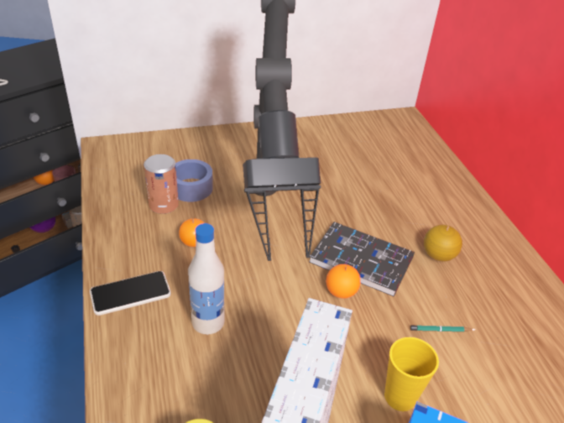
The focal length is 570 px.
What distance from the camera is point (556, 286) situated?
3.894 feet

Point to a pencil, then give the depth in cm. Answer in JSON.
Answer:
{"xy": [439, 328], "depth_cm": 107.4}

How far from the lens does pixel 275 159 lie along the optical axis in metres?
0.908

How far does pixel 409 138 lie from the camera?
158.2 centimetres

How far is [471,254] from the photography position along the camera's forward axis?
1244mm

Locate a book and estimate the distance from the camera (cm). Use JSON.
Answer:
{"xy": [365, 256], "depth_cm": 119.8}

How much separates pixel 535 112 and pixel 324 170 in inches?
19.64

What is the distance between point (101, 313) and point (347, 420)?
1.581 ft

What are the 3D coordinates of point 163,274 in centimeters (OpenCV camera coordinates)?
(-23.5, 12.4, 113.9)

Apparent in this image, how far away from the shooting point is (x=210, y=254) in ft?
3.073

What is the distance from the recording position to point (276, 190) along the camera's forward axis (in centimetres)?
92.1

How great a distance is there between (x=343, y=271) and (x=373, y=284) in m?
0.088

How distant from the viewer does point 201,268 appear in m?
0.946

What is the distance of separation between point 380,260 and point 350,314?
47.4cm

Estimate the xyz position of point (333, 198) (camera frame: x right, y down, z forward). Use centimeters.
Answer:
(12.2, -3.1, 136.3)

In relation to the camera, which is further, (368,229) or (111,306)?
(368,229)

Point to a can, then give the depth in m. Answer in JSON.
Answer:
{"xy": [161, 184], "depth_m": 1.226}

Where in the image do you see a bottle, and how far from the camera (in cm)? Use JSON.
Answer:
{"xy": [206, 284], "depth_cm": 95.8}

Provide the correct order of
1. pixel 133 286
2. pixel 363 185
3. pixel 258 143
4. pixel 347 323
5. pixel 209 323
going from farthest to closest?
pixel 363 185
pixel 258 143
pixel 133 286
pixel 209 323
pixel 347 323

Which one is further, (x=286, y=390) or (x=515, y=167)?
(x=515, y=167)

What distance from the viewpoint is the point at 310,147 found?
1520 mm
